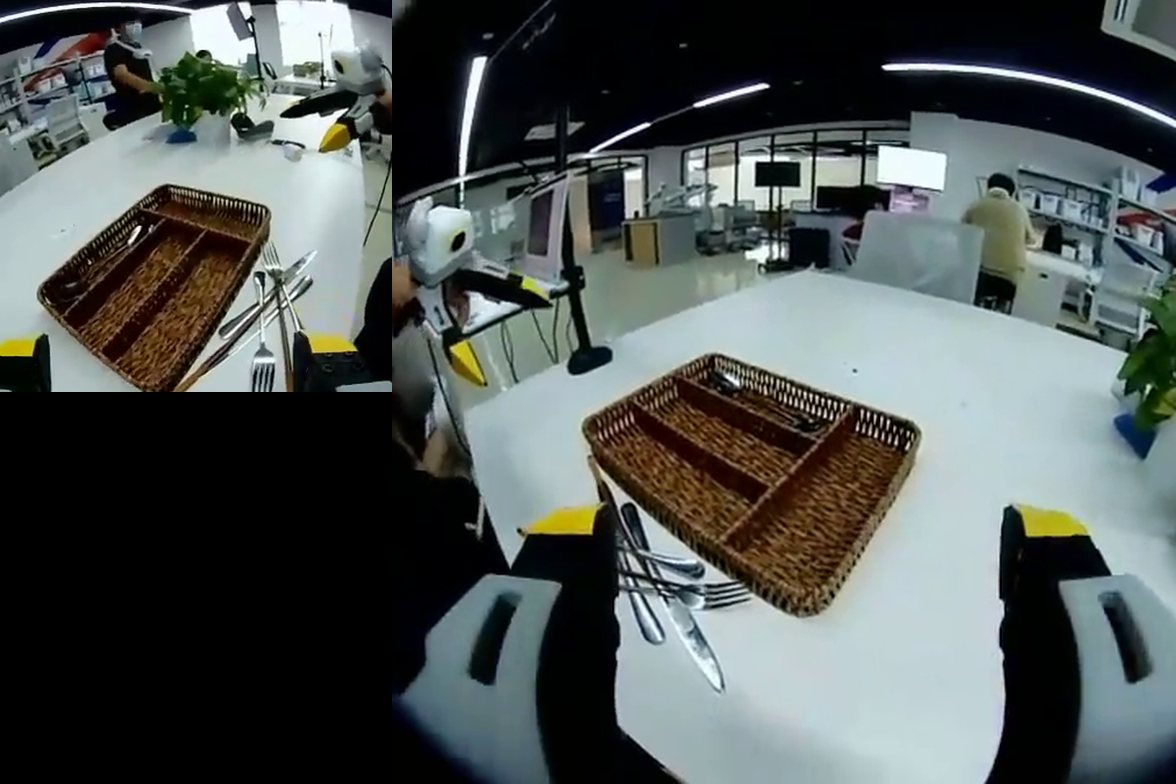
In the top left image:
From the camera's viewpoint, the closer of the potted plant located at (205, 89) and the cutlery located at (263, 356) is the cutlery.
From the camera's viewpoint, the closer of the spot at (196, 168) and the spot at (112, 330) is the spot at (112, 330).
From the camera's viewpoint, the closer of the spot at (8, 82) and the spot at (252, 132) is the spot at (252, 132).
